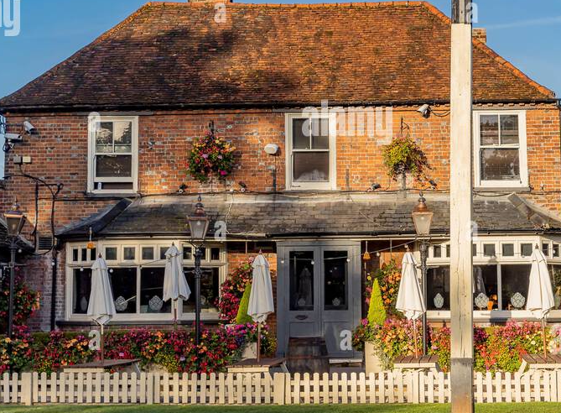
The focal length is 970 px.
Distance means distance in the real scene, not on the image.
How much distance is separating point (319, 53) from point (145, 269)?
24.2 ft

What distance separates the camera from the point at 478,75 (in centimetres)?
2409

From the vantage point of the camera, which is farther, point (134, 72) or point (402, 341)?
point (134, 72)

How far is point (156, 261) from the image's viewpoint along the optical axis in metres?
23.0

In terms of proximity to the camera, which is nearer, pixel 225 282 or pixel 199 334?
pixel 199 334

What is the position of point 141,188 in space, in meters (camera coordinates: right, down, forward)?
(-3.48, -0.46, 24.63)

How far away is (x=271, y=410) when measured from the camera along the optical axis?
15736 millimetres

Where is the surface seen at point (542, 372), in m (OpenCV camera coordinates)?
(4.90, 3.11, 18.02)

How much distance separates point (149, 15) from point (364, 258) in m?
9.97

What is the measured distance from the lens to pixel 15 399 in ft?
57.7

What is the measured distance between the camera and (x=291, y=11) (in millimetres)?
27288

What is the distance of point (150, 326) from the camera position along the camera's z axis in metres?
23.1

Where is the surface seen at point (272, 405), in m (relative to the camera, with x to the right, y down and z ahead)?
(-0.13, 3.32, 16.39)

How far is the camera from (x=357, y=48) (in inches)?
1014

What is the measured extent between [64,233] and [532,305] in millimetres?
10889

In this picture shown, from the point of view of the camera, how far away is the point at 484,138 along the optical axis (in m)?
23.8

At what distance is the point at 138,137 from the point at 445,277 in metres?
8.44

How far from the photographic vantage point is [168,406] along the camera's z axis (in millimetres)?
16668

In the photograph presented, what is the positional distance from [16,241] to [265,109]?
671 cm

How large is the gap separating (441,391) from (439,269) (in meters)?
6.30
